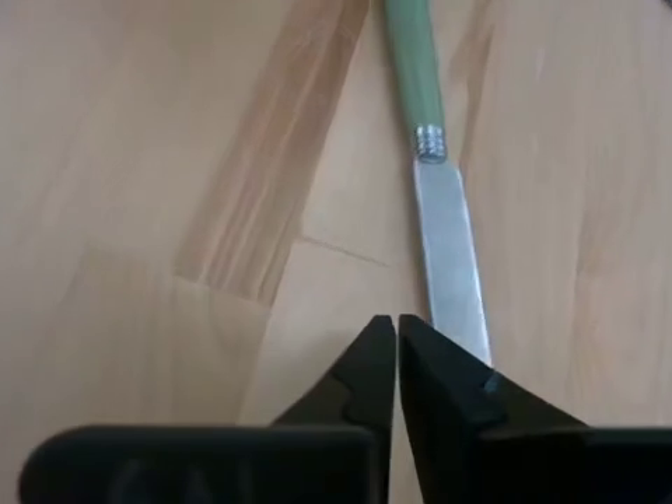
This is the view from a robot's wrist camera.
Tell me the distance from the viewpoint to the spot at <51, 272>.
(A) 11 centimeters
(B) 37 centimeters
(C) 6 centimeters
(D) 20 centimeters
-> A
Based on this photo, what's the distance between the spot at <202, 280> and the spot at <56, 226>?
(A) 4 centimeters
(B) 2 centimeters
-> A
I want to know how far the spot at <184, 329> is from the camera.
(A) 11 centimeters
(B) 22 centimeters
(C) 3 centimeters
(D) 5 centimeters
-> A
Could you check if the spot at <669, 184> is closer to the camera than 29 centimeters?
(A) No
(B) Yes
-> B
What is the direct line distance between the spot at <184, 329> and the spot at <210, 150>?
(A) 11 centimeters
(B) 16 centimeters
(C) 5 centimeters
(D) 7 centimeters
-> C
